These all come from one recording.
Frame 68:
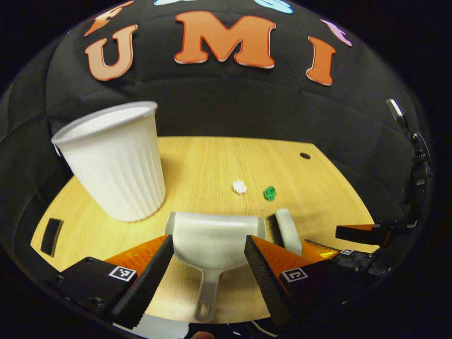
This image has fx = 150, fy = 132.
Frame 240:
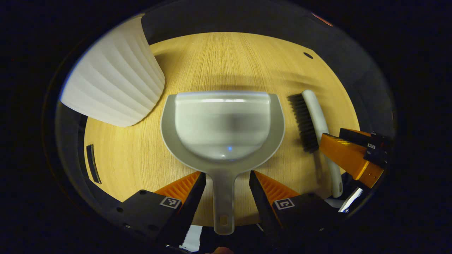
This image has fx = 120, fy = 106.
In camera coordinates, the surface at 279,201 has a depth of 69 millimetres.
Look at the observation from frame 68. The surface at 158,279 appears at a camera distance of 72 millimetres.
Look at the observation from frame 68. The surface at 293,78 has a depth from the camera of 371 millimetres.
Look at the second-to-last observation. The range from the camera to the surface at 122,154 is 148 millimetres.
